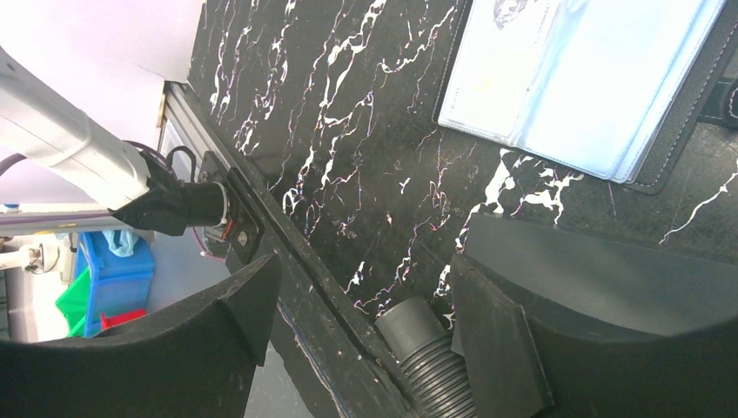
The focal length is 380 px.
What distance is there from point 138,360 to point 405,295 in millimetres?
280

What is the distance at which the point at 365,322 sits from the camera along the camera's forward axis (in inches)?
14.27

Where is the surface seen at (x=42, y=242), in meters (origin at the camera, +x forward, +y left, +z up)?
(1.240, 1.089, -0.099)

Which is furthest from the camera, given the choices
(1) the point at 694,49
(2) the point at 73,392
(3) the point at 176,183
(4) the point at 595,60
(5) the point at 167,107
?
(5) the point at 167,107

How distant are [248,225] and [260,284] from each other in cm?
40.9

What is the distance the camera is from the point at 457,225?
0.944 feet

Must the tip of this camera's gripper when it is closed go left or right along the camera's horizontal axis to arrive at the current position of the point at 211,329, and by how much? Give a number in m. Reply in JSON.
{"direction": "left", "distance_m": 0.034}

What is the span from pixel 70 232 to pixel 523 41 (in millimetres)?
840

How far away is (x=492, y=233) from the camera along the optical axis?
242mm

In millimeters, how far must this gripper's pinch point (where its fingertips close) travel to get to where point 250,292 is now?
50

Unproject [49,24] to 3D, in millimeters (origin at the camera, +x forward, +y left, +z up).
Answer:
(549, 471, 276)

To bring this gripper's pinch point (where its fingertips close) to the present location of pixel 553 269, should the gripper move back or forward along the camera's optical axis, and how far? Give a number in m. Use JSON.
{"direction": "forward", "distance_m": 0.067}

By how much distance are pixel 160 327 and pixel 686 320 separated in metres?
0.22

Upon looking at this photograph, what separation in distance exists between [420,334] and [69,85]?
2.267ft

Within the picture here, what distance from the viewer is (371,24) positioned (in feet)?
1.12

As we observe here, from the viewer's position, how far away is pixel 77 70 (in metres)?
0.60

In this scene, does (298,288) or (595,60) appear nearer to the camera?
(595,60)

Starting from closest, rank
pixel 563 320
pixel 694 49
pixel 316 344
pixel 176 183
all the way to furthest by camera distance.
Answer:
1. pixel 563 320
2. pixel 694 49
3. pixel 316 344
4. pixel 176 183

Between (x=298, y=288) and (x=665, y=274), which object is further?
(x=298, y=288)

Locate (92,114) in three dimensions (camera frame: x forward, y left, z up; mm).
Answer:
(656, 487, 173)

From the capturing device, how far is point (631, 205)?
0.21 meters

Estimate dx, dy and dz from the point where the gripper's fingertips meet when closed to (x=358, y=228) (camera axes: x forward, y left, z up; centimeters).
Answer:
(21.5, 0.9, 0.4)

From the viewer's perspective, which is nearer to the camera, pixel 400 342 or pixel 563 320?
pixel 563 320

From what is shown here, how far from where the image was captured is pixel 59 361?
44mm

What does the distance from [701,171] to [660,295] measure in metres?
0.07

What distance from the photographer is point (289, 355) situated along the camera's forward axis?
1.485 feet

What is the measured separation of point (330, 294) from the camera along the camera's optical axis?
1.316ft
